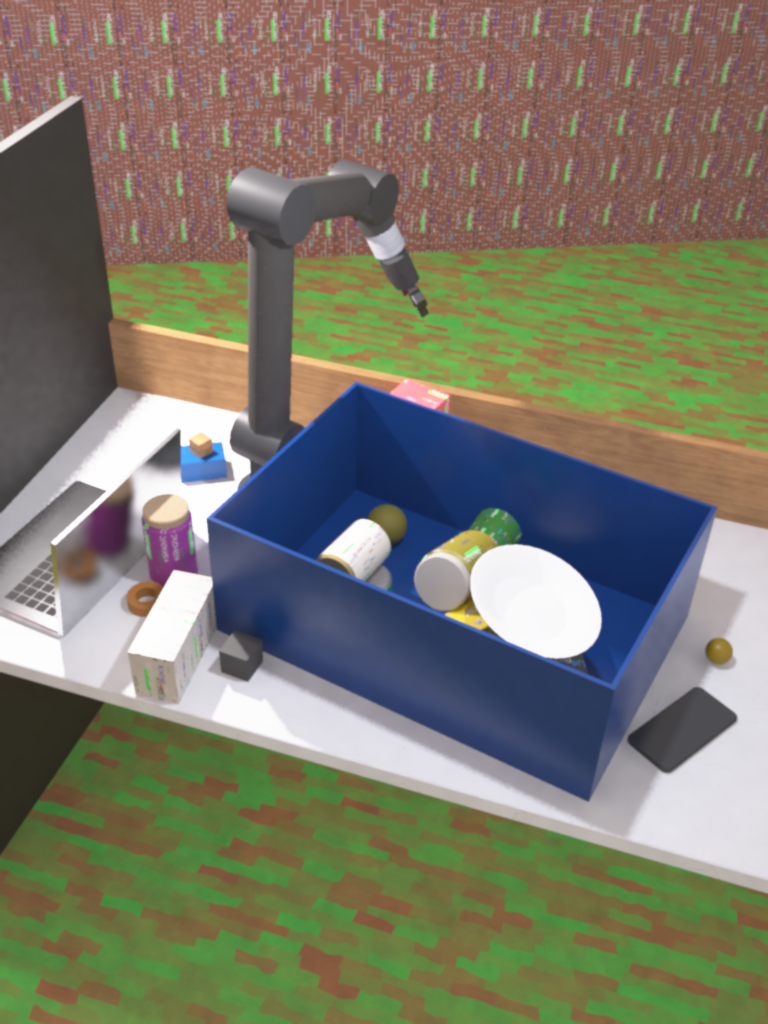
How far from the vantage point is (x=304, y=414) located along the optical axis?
2.11 m

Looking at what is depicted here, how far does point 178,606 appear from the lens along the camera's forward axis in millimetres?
1643

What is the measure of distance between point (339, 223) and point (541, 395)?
1.06 m

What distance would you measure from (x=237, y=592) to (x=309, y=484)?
0.831 feet

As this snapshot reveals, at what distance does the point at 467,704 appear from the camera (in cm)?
152.5

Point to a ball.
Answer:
[719,651]

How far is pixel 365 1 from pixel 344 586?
260.6 cm

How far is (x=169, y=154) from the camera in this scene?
375.2 centimetres

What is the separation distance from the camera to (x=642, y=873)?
2193 millimetres

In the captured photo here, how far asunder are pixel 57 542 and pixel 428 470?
1.998 feet

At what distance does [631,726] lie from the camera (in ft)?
5.28

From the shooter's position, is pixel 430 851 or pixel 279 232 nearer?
pixel 279 232

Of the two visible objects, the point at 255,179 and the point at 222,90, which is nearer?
the point at 255,179

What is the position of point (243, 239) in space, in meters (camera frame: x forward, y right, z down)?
(3.977, -0.484, -0.939)

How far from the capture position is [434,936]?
6.835 feet

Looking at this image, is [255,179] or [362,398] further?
[362,398]

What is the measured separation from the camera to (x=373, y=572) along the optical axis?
1.78 meters

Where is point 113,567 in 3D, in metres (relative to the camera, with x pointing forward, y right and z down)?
(1.767, -0.414, 0.085)
